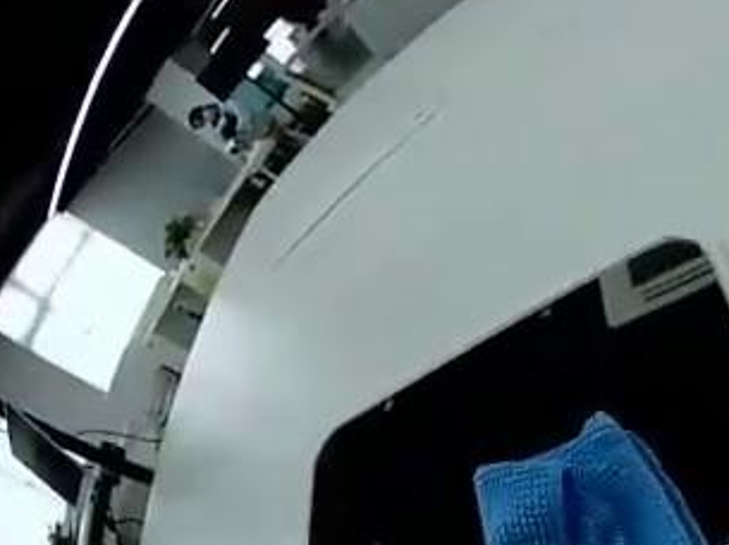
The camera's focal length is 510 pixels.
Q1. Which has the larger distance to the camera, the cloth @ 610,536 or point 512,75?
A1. Point 512,75.

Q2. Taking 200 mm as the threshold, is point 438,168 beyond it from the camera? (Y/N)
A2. Y.

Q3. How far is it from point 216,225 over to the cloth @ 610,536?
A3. About 4396 mm.

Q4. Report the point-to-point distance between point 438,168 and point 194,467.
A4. About 414 mm.

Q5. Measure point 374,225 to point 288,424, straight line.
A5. About 166 mm.

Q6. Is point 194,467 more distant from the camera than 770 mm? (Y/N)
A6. N.

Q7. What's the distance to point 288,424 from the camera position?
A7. About 335 mm.

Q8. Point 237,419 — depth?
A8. About 448 mm.

